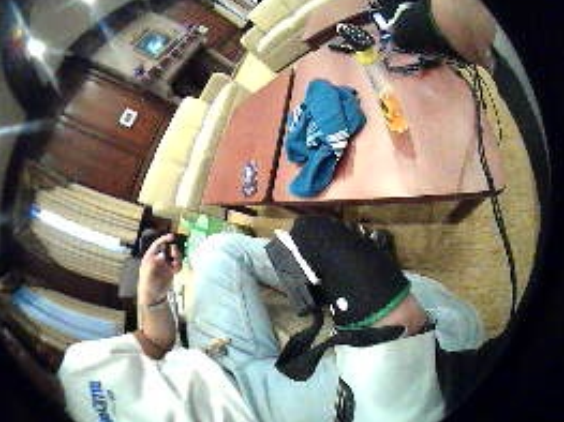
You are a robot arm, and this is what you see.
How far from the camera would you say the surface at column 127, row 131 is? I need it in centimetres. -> 199.1
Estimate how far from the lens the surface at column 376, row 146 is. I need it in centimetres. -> 33.9
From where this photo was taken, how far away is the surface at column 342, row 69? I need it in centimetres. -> 44.0
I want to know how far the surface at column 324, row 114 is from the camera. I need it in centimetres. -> 39.3
